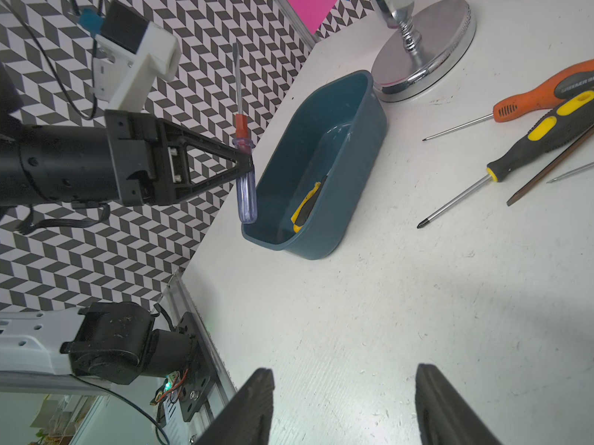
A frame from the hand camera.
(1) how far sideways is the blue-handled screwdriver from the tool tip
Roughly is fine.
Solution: left 9cm
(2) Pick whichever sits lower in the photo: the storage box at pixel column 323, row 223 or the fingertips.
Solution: the fingertips
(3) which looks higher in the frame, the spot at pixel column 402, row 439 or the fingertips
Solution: the fingertips
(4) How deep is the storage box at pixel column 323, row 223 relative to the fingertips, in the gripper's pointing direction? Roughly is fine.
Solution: approx. 18cm
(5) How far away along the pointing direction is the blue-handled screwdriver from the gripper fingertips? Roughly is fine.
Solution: approx. 19cm
